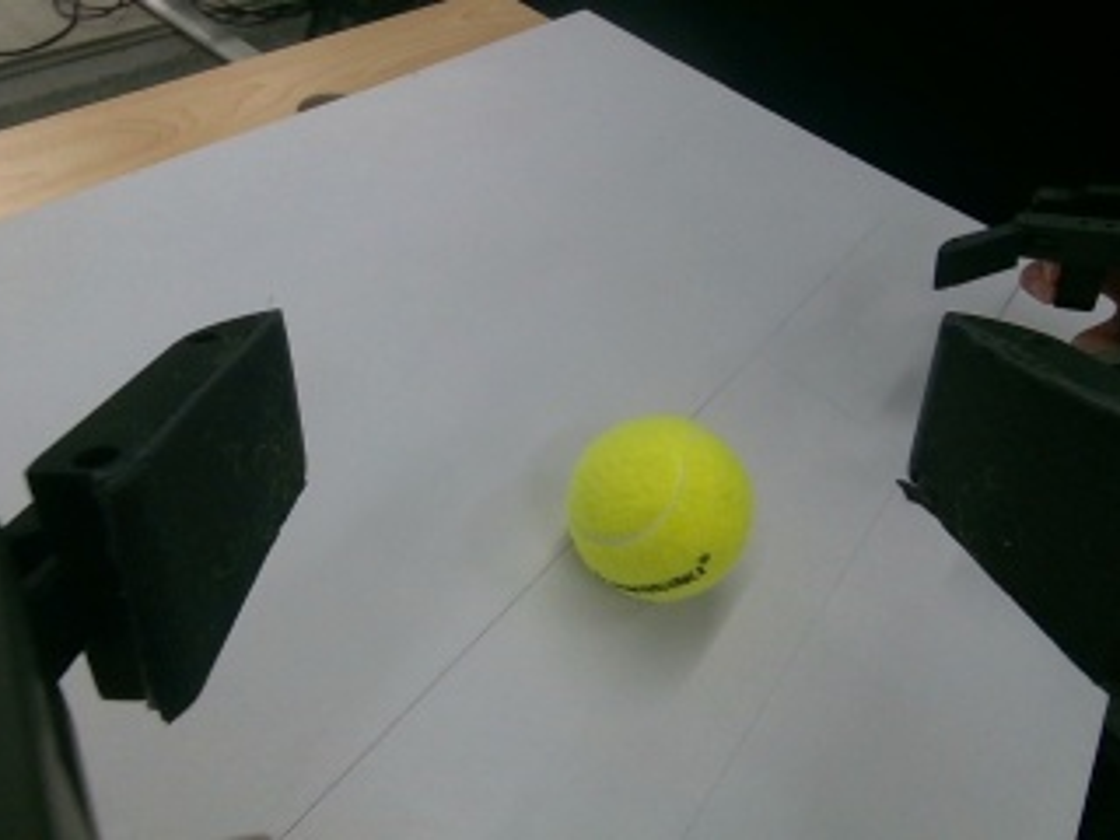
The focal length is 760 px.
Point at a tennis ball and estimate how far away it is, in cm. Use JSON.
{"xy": [659, 481], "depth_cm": 25.0}
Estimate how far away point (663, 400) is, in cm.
36.0
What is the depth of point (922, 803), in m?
0.261
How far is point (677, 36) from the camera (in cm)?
120.5
